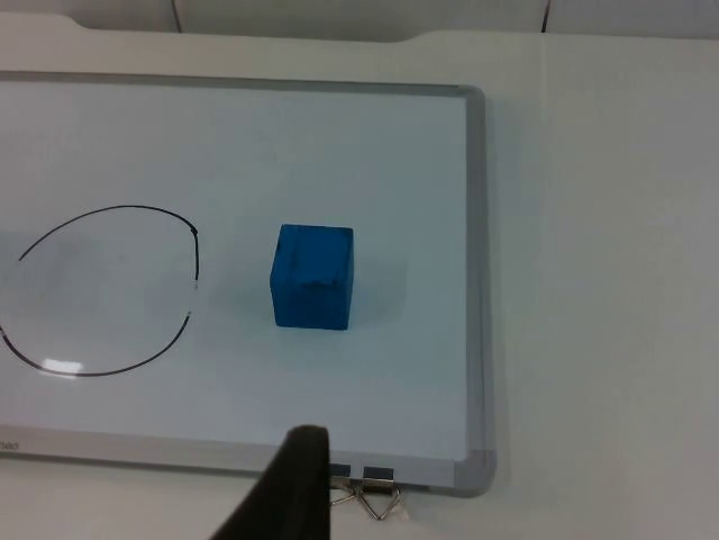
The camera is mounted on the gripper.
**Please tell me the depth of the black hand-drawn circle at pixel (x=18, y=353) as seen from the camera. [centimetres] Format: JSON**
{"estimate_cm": 45.7}

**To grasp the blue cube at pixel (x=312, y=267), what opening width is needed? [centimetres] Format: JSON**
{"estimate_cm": 5.0}

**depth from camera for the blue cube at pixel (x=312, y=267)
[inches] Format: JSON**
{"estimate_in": 16.7}

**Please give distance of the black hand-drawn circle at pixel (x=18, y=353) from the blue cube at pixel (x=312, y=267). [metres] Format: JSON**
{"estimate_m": 0.207}

